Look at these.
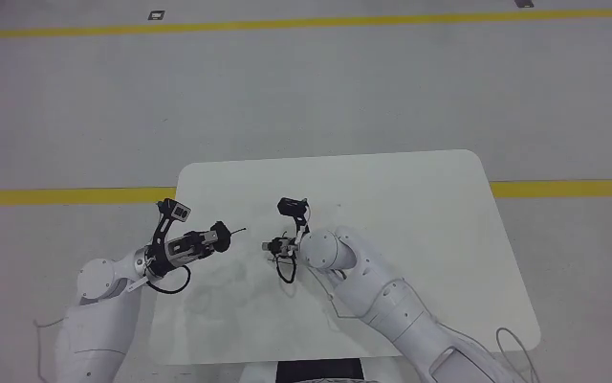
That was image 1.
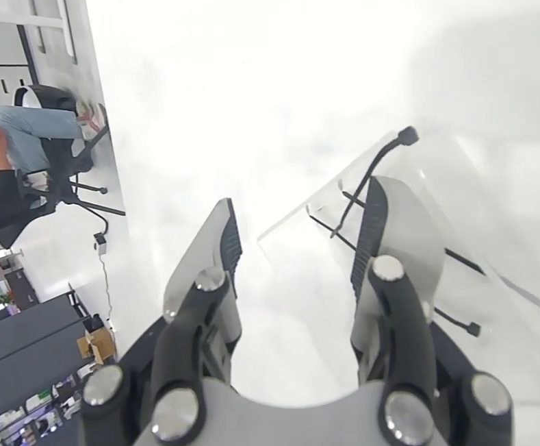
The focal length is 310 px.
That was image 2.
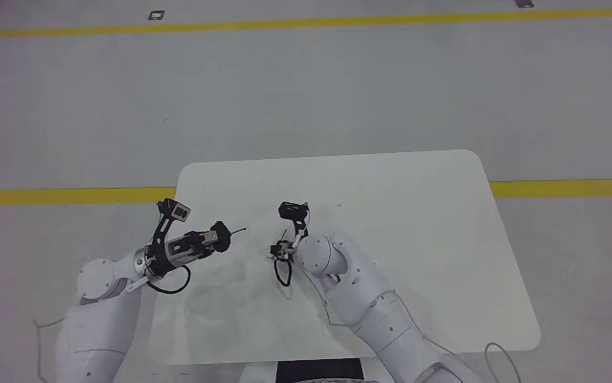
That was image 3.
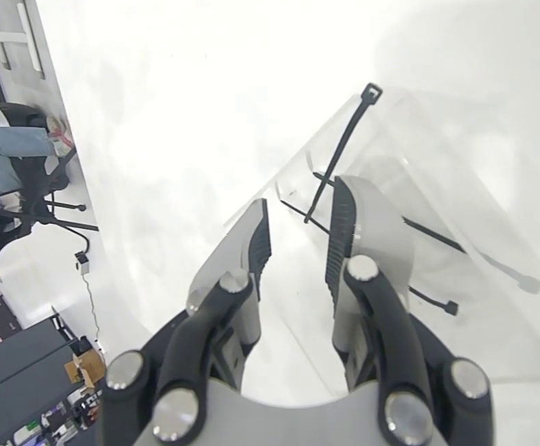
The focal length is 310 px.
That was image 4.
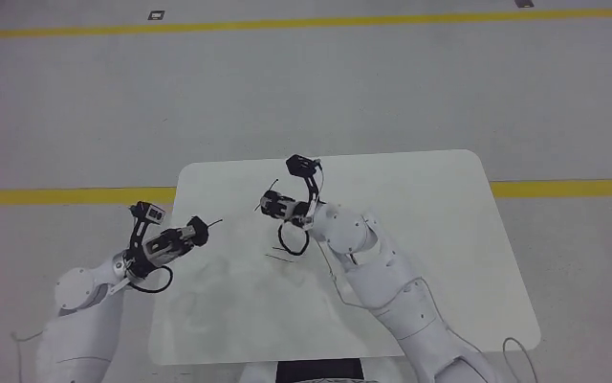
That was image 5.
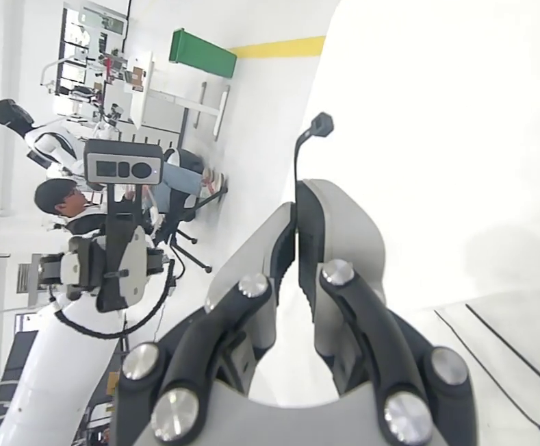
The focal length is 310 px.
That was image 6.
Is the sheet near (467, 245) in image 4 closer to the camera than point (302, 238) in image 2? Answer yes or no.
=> yes
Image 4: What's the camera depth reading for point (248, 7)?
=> approximately 14.3 centimeters
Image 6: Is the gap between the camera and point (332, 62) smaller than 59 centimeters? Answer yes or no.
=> yes
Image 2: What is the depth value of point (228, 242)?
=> approximately 11.3 centimeters
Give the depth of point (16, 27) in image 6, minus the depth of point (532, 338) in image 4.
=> 553.2 centimeters
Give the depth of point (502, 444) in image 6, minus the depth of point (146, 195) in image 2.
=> -12.9 centimeters
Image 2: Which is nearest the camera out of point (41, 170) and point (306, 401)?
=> point (306, 401)
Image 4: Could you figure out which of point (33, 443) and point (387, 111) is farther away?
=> point (33, 443)
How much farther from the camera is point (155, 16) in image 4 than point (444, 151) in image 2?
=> 7.2 centimeters
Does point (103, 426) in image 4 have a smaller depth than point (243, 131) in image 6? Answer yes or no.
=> yes
